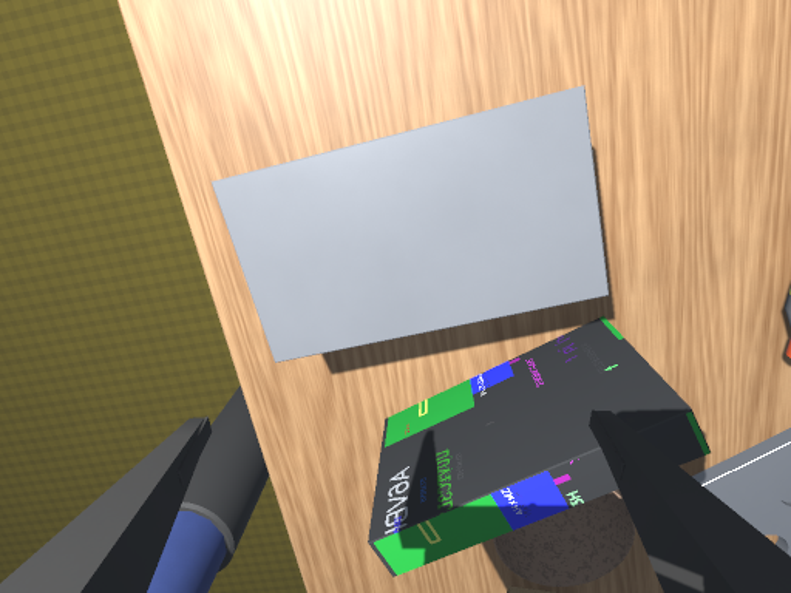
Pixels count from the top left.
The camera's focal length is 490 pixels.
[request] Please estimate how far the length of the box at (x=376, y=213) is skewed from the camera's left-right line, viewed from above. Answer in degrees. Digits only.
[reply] 14
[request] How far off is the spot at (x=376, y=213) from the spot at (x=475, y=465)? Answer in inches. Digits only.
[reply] 6.6
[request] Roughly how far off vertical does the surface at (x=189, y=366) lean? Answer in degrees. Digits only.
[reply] 90
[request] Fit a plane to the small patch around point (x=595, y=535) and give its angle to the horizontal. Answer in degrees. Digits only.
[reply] 87
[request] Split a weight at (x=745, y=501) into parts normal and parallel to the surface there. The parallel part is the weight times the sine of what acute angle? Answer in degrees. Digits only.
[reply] 0
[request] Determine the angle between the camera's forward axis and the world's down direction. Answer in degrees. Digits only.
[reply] 19
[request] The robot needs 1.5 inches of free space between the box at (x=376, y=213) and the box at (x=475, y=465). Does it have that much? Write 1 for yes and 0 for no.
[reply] 1
